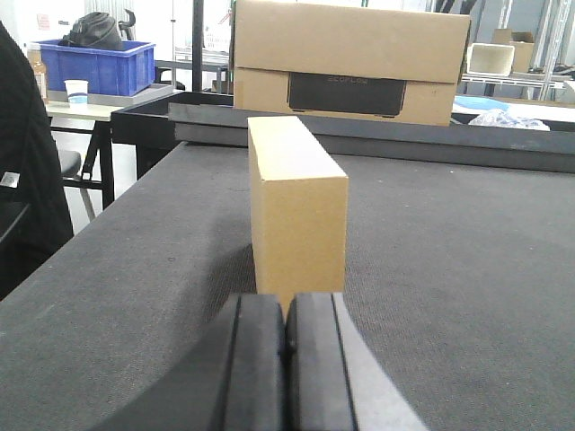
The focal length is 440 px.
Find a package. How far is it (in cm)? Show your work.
Pixel: (364, 63)
Edge pixels: (234, 53), (460, 70)
Size in the image = sqrt((460 - 234)^2 + (70 - 53)^2) = 227 px
Physical size: about 46.6 cm
Distance = focal length * physical size / size in the image = 440 * 46.6 / 227 = 90.3 cm
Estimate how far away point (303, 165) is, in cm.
30.0
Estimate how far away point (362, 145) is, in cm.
94.7
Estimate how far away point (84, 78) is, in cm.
151.1
